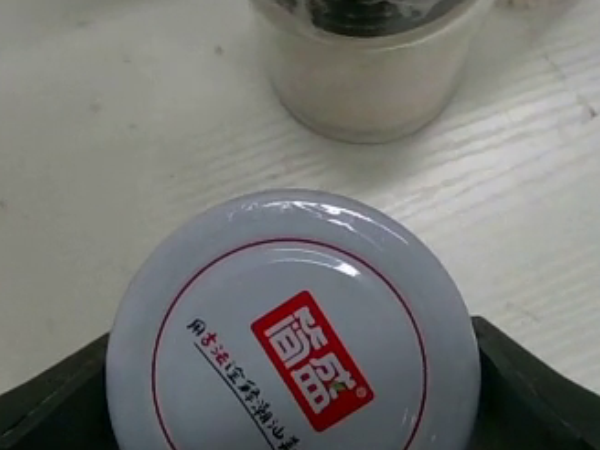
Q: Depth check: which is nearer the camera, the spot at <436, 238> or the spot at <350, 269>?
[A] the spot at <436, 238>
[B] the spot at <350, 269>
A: B
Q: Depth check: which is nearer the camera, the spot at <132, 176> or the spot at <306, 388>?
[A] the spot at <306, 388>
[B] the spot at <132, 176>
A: A
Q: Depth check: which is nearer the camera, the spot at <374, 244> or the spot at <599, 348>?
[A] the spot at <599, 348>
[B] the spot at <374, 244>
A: B
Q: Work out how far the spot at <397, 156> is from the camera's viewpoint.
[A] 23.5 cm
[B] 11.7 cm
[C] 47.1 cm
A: A
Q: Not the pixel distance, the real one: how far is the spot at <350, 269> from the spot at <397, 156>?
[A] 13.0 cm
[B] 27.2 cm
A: A
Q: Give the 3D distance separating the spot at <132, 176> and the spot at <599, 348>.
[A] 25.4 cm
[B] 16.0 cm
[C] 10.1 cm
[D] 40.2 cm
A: B
